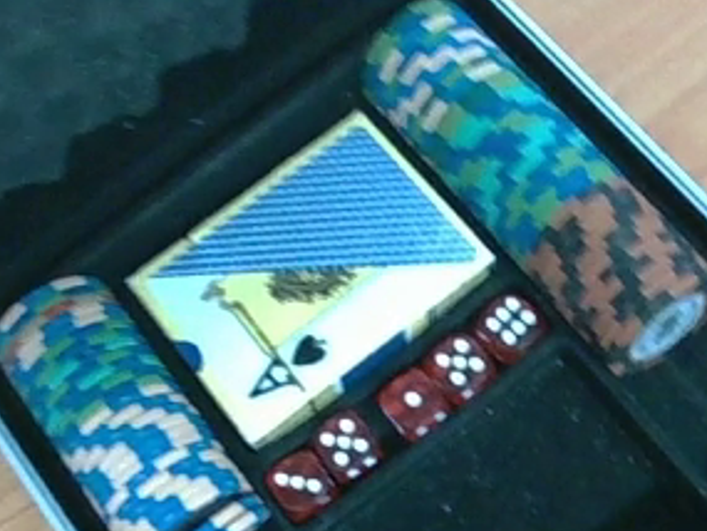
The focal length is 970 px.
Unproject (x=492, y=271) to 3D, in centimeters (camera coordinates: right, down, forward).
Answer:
(4.2, 0.2, 29.6)

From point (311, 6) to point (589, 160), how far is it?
0.10 metres

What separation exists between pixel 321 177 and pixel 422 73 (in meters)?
0.04

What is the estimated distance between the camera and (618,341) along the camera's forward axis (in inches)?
10.63

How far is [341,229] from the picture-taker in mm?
296

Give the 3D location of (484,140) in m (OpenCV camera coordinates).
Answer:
(0.038, -0.036, 0.286)

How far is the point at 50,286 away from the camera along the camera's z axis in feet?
0.92

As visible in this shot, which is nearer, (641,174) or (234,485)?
(234,485)

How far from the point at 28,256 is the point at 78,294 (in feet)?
0.06

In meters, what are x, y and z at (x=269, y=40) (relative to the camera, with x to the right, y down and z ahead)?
(-0.026, -0.068, 0.301)

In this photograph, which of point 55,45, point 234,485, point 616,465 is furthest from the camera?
point 616,465

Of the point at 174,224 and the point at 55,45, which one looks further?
the point at 174,224

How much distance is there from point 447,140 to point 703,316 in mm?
91

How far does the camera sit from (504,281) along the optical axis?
0.29 meters

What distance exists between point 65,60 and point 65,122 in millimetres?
29

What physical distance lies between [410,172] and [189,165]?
0.07 m

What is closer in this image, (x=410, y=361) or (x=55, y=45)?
(x=55, y=45)

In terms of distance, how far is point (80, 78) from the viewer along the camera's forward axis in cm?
26.1

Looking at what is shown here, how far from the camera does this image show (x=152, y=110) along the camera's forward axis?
0.29m

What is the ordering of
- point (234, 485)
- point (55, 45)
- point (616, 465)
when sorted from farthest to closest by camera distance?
point (616, 465)
point (234, 485)
point (55, 45)

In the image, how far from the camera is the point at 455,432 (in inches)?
11.50

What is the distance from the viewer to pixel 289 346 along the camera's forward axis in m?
0.28

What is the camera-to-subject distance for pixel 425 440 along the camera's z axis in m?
0.29
